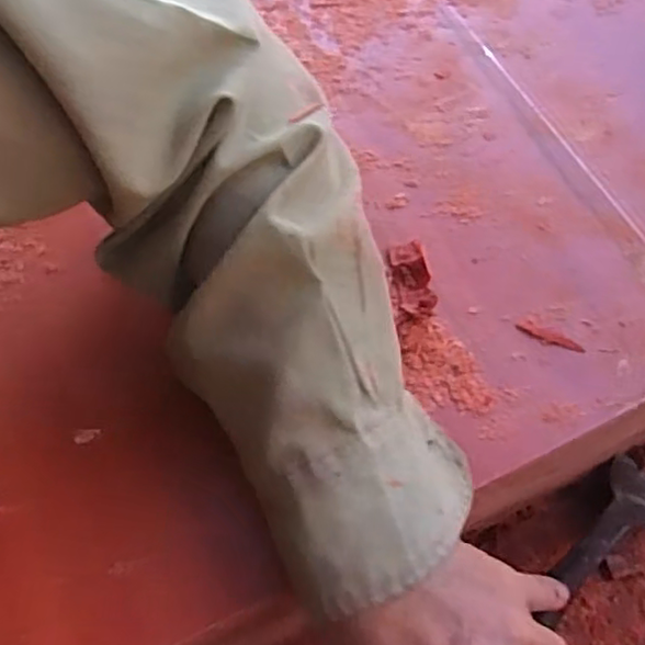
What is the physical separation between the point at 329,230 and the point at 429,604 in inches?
5.86

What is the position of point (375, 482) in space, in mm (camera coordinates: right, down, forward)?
(21, 61, 265)

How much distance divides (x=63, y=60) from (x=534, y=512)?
40.1 centimetres

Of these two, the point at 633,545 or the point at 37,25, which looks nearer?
the point at 37,25

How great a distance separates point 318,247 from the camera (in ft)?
0.866

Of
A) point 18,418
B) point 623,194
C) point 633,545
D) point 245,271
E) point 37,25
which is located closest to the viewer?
point 37,25

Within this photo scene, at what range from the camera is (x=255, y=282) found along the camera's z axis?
269 mm

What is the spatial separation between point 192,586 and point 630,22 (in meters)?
0.457

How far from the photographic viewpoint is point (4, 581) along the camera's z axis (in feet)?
1.004

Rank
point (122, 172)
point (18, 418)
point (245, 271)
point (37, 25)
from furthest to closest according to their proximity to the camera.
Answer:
point (18, 418), point (245, 271), point (122, 172), point (37, 25)

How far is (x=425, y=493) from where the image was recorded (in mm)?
281

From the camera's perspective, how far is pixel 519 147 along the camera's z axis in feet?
1.401

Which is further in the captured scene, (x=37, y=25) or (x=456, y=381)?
(x=456, y=381)

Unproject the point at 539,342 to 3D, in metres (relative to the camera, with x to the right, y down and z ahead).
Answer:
(0.115, 0.011, 0.359)

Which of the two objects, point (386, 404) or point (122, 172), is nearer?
point (122, 172)

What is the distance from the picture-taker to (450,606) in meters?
0.266

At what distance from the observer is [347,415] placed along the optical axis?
0.865ft

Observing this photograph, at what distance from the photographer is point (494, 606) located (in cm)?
27.4

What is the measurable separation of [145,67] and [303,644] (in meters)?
0.350

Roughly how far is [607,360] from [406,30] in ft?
0.875

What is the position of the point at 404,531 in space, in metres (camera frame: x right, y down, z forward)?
(0.032, 0.080, 0.263)

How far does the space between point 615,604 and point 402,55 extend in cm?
38.6

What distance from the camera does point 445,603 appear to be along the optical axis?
0.266 metres
